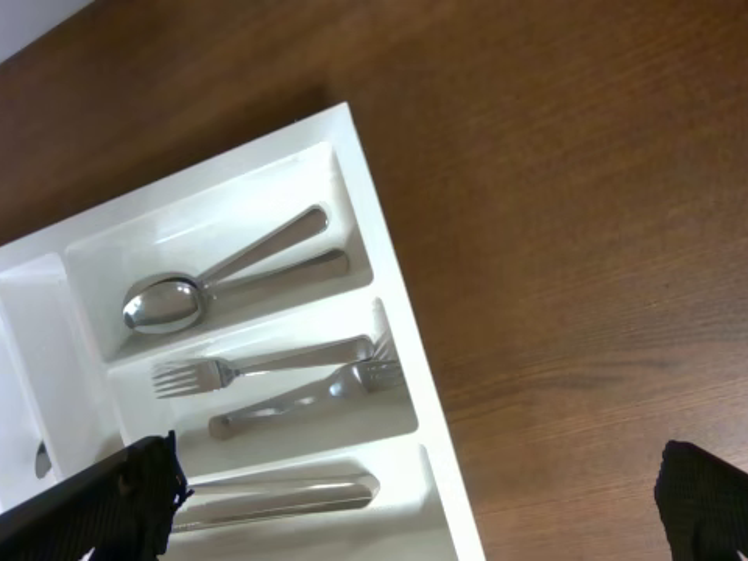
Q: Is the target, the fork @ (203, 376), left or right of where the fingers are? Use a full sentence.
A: Horizontally, the fork @ (203, 376) is offset from the gripper to the left.
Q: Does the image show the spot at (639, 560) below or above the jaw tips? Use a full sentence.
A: In the image, the spot at (639, 560) is below the jaw tips.
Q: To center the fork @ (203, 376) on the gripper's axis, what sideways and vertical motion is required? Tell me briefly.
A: Move the gripper 0.177 metres left and 0.176 metres down.
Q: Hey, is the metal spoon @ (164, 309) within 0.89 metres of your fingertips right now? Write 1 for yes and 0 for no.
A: 1
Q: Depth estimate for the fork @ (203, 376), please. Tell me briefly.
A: The depth of the fork @ (203, 376) is 0.418 metres.
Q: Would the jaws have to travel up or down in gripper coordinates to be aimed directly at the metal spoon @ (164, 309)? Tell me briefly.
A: Move down.
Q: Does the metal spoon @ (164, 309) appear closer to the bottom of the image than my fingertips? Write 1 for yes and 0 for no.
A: 0.
